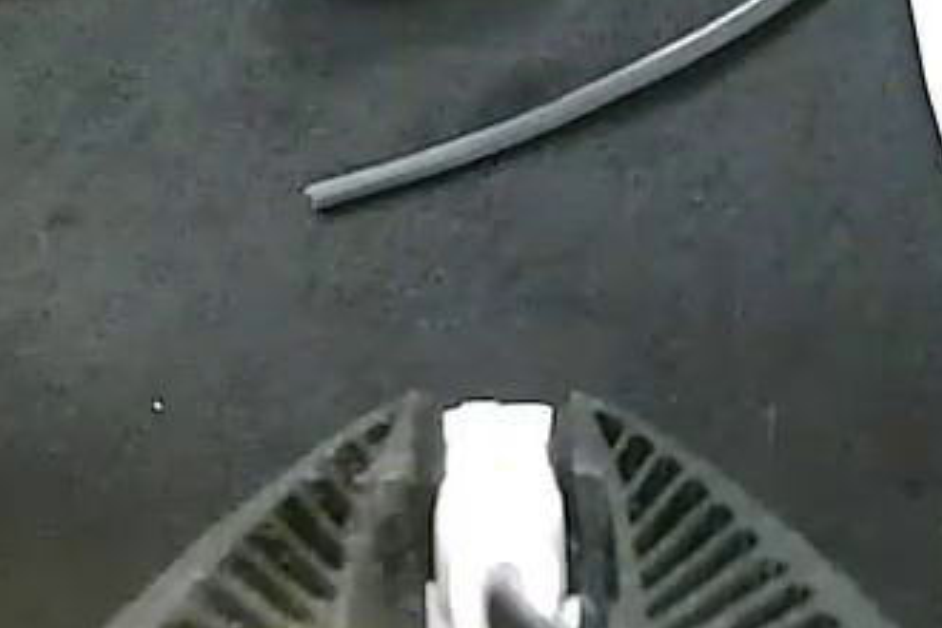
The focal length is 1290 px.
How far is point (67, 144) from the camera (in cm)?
22.3
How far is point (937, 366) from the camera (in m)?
0.221
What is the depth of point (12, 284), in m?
0.219
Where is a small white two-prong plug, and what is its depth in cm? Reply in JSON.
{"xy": [492, 535], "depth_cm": 11.9}
